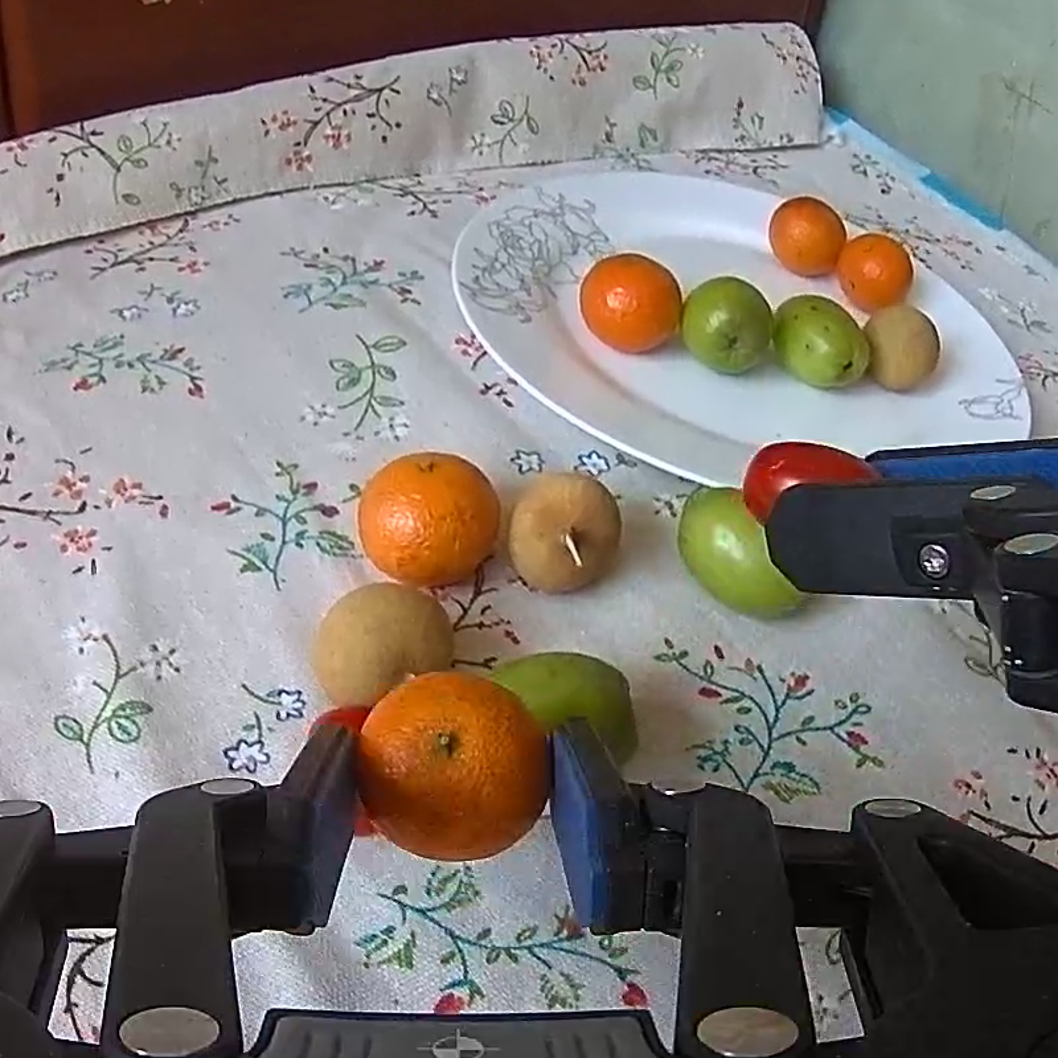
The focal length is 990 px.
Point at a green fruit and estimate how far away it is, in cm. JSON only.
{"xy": [721, 538], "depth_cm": 23.1}
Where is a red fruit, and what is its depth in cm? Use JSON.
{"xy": [779, 467], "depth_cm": 17.3}
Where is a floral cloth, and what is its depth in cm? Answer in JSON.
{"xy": [15, 455], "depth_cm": 26.0}
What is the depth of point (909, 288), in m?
0.336
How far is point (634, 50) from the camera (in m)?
0.429
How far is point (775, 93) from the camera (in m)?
0.465
